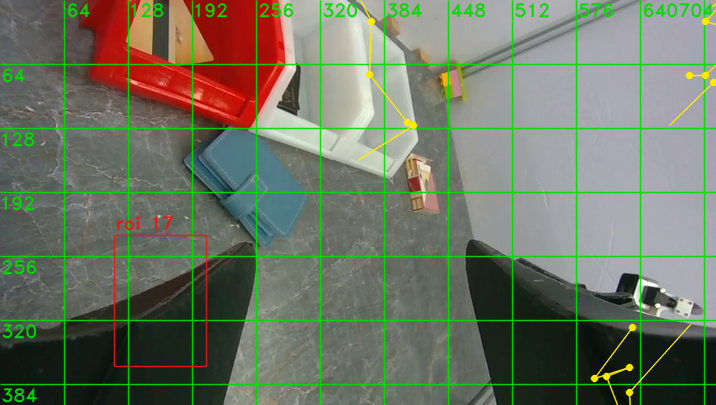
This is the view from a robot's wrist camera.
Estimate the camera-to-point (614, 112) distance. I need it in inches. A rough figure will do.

29

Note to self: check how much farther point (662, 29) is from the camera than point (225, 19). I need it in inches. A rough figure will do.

15

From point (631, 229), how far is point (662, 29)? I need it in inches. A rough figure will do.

16

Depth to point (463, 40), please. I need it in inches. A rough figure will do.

32

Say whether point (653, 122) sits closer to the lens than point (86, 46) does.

No.

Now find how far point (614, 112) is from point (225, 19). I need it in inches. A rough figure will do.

30

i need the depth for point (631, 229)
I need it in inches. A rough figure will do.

28

